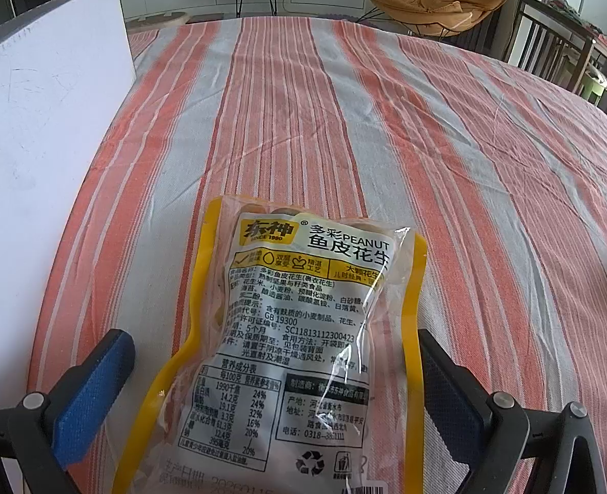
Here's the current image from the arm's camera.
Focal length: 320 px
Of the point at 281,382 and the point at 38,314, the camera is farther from the point at 38,314.
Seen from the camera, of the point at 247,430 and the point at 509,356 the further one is the point at 509,356.
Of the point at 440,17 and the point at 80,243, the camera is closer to the point at 80,243.
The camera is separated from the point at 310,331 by 3 inches.
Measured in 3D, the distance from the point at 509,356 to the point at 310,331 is 4 inches.
